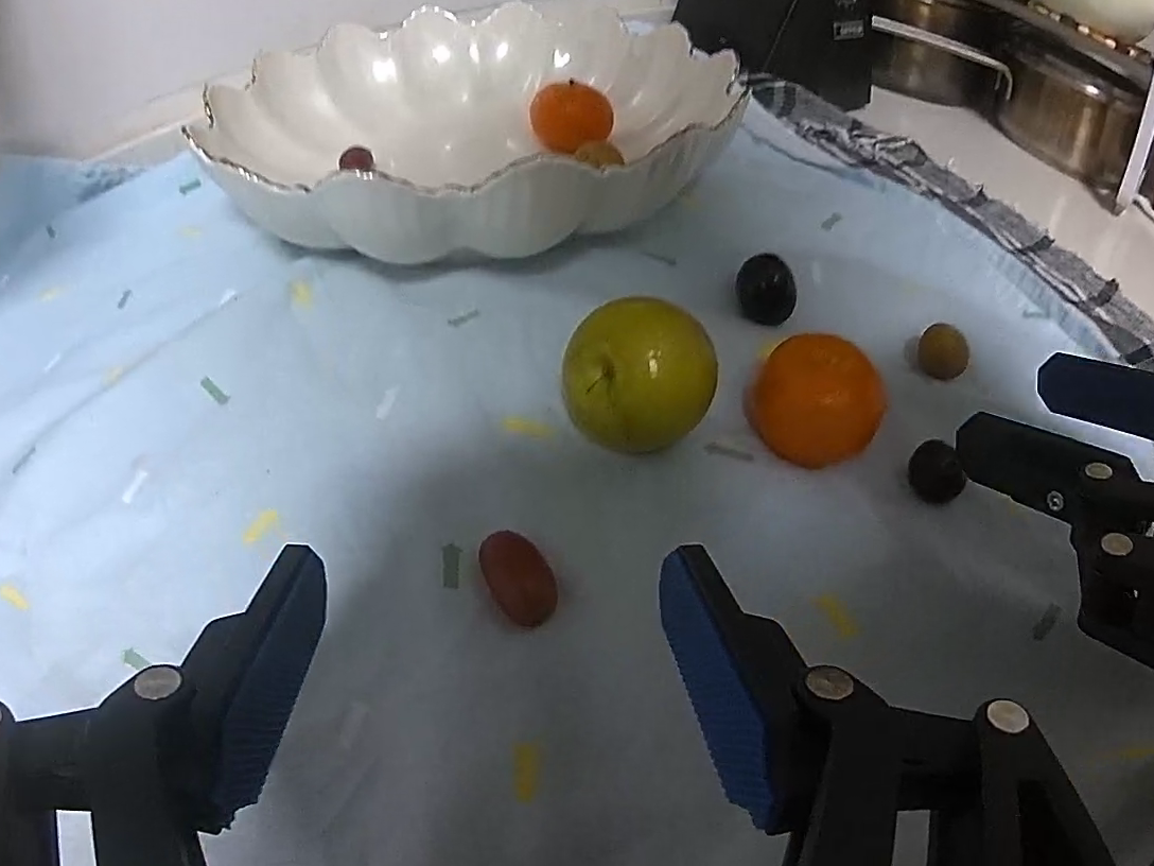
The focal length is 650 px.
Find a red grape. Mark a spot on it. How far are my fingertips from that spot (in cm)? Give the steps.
Where the fingertips would meet: at (490, 559), depth ≈ 13.1 cm
Red grape: at (519, 577), depth ≈ 16.9 cm
Forward = object depth − fingertip depth = 16.9 − 13.1 = 3.8 cm
Right of the fingertips ≈ 0.7 cm
Down from the fingertips ≈ 1.5 cm
Straight-line distance = √(forward² + right² + down²) = √(3.8² + 0.7² + 1.5²) = 4.1 cm
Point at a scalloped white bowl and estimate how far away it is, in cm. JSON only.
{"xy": [458, 220], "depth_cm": 23.1}
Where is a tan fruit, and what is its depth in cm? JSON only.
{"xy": [943, 349], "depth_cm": 21.2}
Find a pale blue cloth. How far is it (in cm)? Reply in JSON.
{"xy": [161, 411], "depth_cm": 23.3}
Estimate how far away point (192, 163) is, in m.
0.380
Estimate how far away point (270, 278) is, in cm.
28.9
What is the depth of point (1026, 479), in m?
0.117
